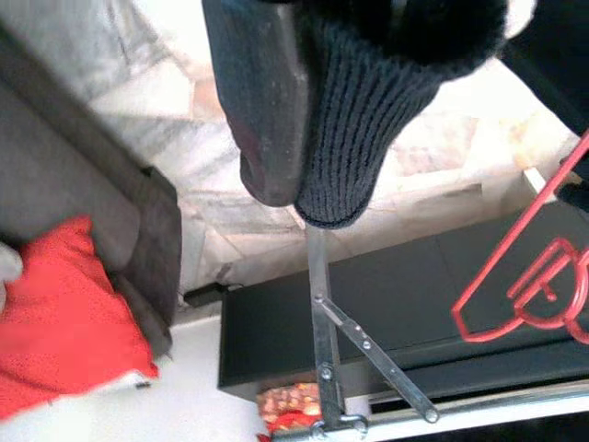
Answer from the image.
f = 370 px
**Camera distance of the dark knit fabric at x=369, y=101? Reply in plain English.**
83 millimeters from the camera.

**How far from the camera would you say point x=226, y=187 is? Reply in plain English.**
1163 millimeters or so.

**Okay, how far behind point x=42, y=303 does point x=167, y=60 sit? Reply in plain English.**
Estimated 188 millimeters.

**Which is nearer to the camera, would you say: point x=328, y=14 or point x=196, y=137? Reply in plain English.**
Pretty sure it's point x=328, y=14.

